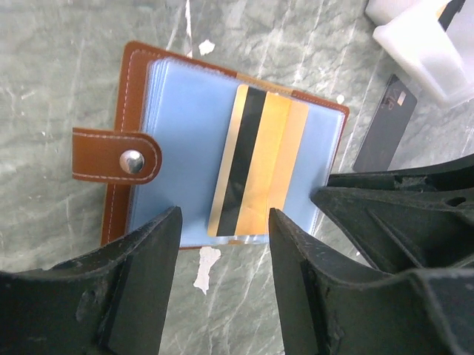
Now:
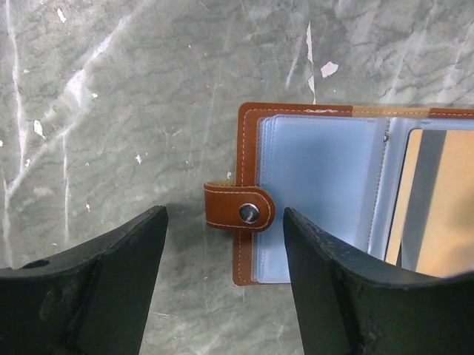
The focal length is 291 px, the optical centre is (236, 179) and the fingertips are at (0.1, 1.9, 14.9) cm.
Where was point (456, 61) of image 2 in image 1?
[302, 60]
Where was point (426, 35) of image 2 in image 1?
[282, 33]
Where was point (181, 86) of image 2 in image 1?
[33, 34]
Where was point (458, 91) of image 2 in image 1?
[304, 85]
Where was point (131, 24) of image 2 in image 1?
out of view
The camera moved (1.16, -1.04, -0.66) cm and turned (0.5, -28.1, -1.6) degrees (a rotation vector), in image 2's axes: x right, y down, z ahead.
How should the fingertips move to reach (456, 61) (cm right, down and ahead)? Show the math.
In image 1: (302, 60)
Lens distortion: small
Corrected for the turn = (302, 60) rotated by (-0.5, 28.1, 1.6) degrees = (492, 33)
Shift in x = 492 - 456 = 36 px
Pixels from centre = 492 - 236 = 256 px
Depth = (focal length * move right - pixels from centre * move ahead) / shift = (291 * 1.16 - 256 * (-0.66)) / 36 = (337.56 - (-168.96)) / 36 = 506.52 / 36 = 14.1 cm
Right of the camera ~ 10.8 cm
Down from the camera ~ -5.8 cm
Offset = (right, down, depth) - fingertips = (10.8, -5.8, 14.1) - (0.1, 1.9, 14.9) = (10.7, -7.7, -0.8) cm
Would closing now pinch that exact spot? no
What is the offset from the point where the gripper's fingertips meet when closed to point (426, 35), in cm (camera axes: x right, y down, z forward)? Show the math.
In image 1: (282, 33)
Lens distortion: small
Corrected for the turn = (282, 33) rotated by (-0.5, 28.1, 1.6) degrees = (461, 5)
Shift in x = 461 - 426 = 35 px
Pixels from centre = 461 - 236 = 225 px
Depth = (focal length * move right - pixels from centre * move ahead) / shift = (291 * 1.16 - 225 * (-0.66)) / 35 = (337.56 - (-148.5)) / 35 = 486.06 / 35 = 13.9 cm
Right of the camera ~ 9.2 cm
Down from the camera ~ -7.0 cm
Offset = (right, down, depth) - fingertips = (9.2, -7.0, 13.9) - (0.1, 1.9, 14.9) = (9.1, -8.9, -1.0) cm
Would closing now pinch that exact spot? no
